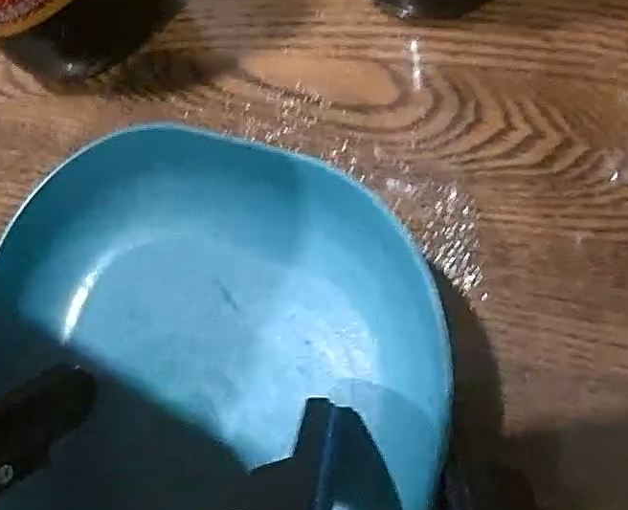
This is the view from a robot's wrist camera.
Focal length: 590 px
range to pixel x=115, y=287: 15.5 centimeters
farther one between pixel x=432, y=377 and pixel x=225, y=462: Pixel x=225, y=462
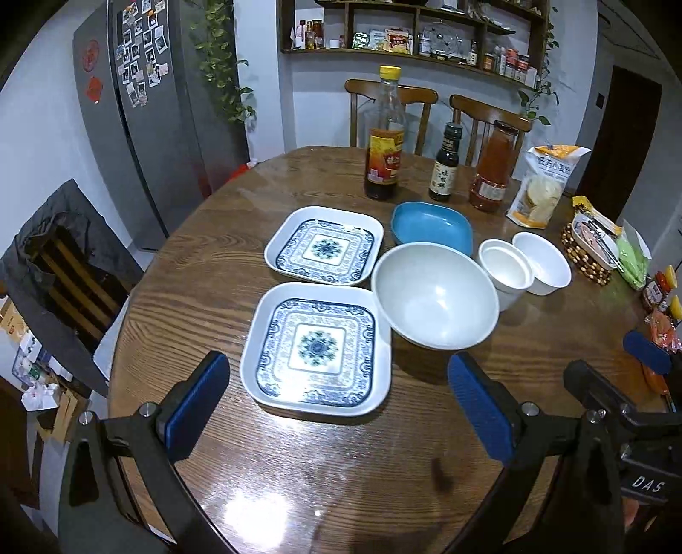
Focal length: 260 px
range to pixel x=450, y=239: 39.0 centimeters
farther one between pixel x=422, y=390 and pixel x=429, y=252: Pixel x=429, y=252
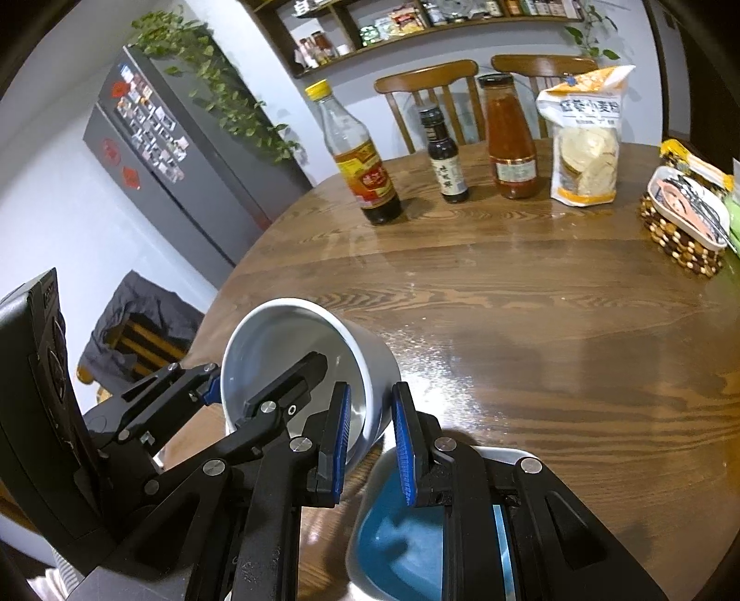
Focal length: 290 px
range to pixel x=424, y=152: 55.3 centimeters
farther one between pixel x=445, y=462 and pixel x=447, y=271: Pixel x=447, y=271
